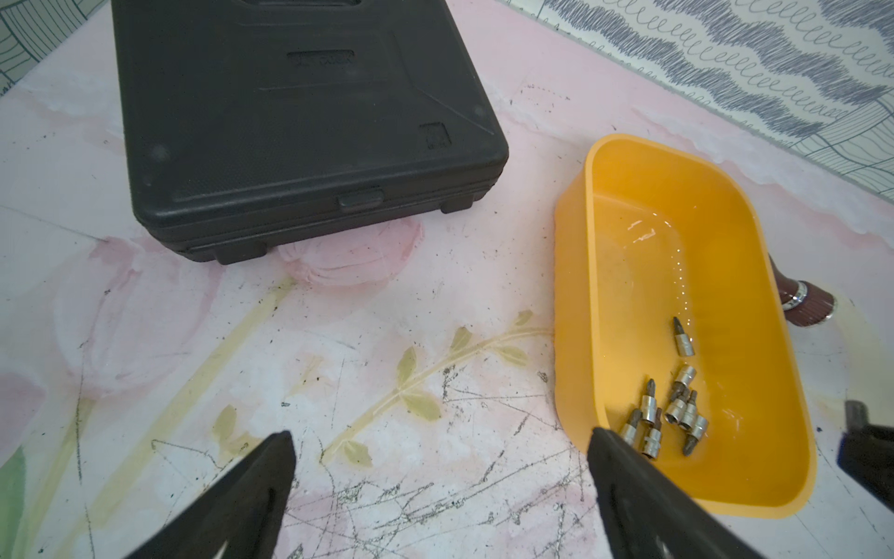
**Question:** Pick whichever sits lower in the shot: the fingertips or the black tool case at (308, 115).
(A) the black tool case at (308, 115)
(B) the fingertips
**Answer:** B

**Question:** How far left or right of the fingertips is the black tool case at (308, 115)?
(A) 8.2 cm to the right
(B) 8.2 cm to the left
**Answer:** B

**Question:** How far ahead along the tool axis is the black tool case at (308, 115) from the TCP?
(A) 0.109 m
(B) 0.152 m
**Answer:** B

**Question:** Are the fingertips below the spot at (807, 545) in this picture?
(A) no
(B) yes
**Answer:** A

